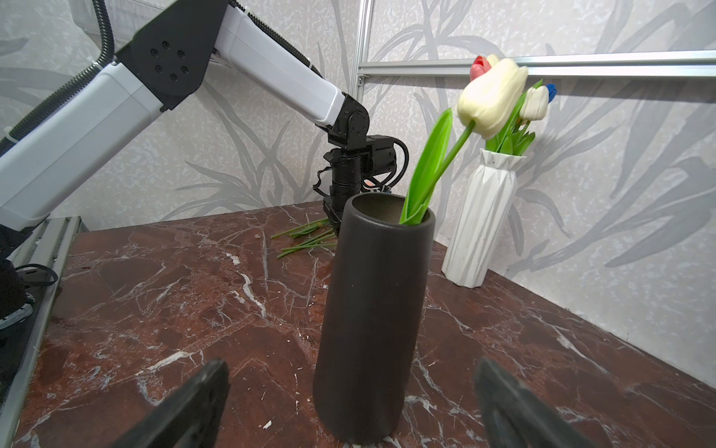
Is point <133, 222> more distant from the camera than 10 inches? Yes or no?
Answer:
yes
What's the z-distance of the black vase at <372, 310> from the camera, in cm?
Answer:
about 18.9 centimeters
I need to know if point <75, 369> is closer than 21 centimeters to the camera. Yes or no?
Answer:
no
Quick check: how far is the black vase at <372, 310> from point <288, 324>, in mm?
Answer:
about 214 millimeters
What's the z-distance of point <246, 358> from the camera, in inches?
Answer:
about 12.1 inches
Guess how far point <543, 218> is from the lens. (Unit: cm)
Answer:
about 52.2 centimeters
